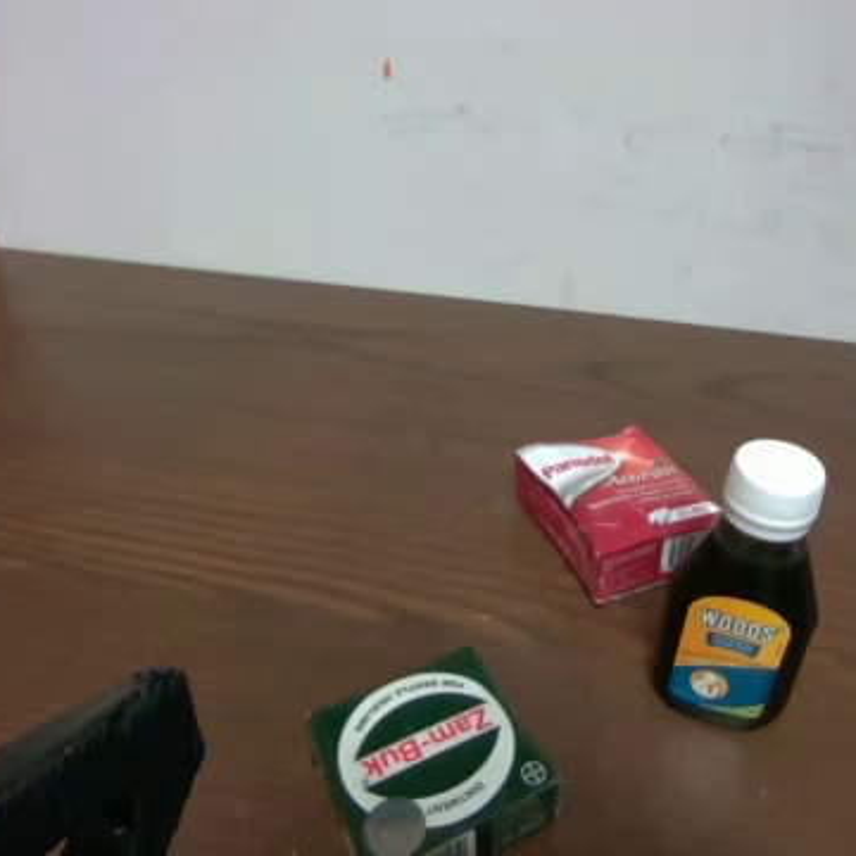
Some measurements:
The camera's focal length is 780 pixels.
> With the gripper not moving, is it right or left that the green box at pixel 422,745 must go in the image to align with it?
(1) right (2) left
1
> In the frame, is the green box at pixel 422,745 to the right or to the left of the red-and-white packet at pixel 612,498?
(1) left (2) right
1
> With respect to the picture, does the red-and-white packet at pixel 612,498 head down or up to reach the green box at pixel 422,745?
(1) up (2) down
2
> Is advancing the gripper 30 centimeters enough to take its fingertips past the green box at pixel 422,745?
(1) No (2) Yes
2
